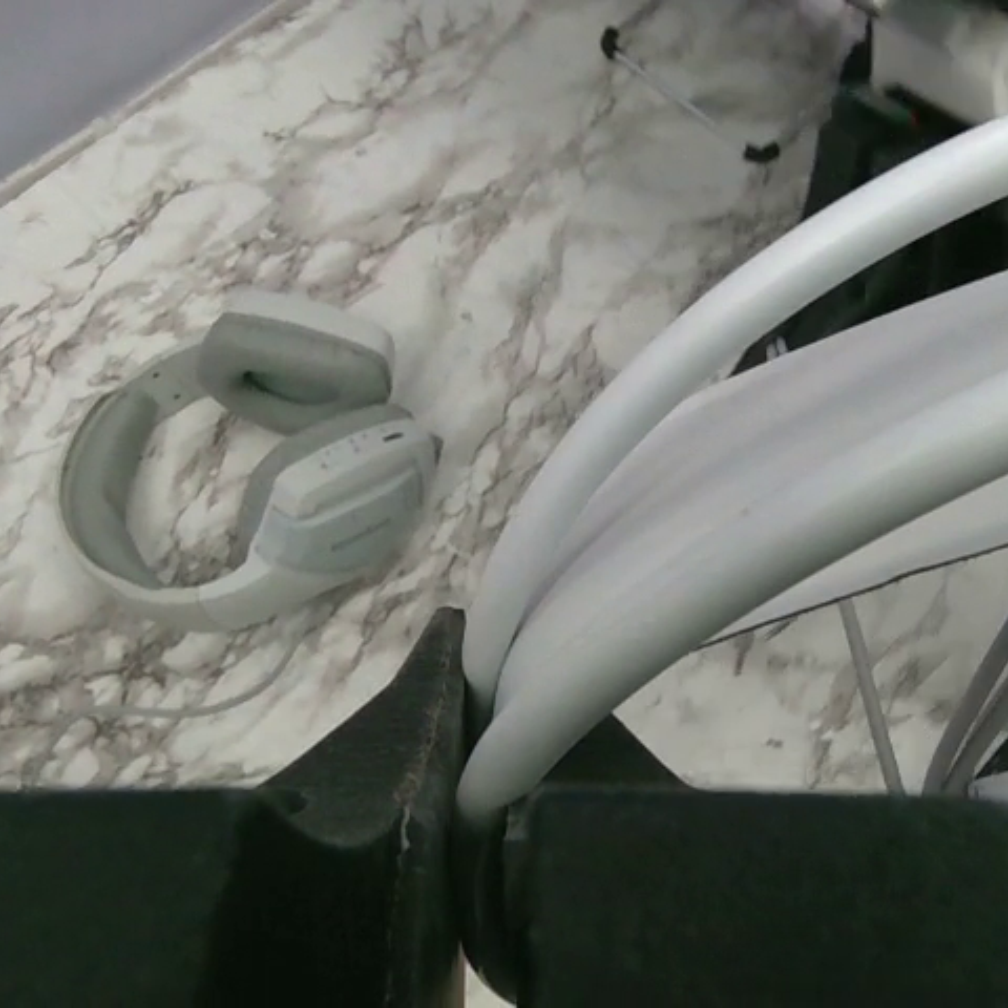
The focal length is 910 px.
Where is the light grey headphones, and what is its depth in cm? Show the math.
Pixel: (292, 362)
Endpoints: (102, 583), (389, 373)
Apparent size = sqrt((389 - 102)^2 + (583 - 373)^2) = 356 px
Physical size ≈ 18.8 cm
Distance from the camera = focal length * physical size / apparent size = 910 * 18.8 / 356 = 48.1 cm
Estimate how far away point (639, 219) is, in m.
0.629
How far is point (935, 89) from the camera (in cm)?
27.4
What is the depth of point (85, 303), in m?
0.603
